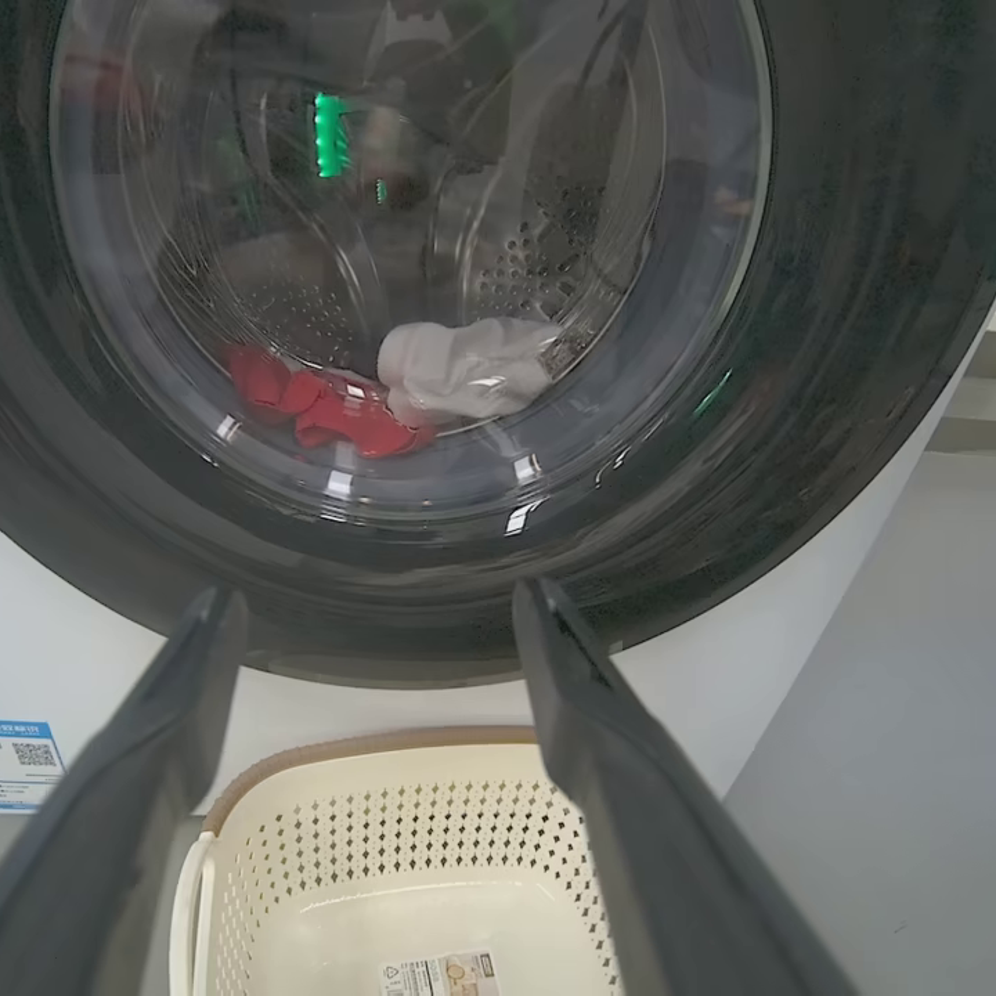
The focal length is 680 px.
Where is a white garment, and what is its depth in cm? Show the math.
Location: (465, 371)
Opposite edges: (379, 376), (542, 367)
Apparent size = √((542 - 379)² + (376 - 367)²) = 163 px
Physical size ≈ 9.8 cm
Distance = focal length · physical size / apparent size = 680 · 9.8 / 163 = 40.9 cm
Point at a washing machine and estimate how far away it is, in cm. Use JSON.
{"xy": [85, 205], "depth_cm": 28.0}
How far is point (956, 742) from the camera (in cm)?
62.1
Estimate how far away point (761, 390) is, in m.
0.291
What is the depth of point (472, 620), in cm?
34.4
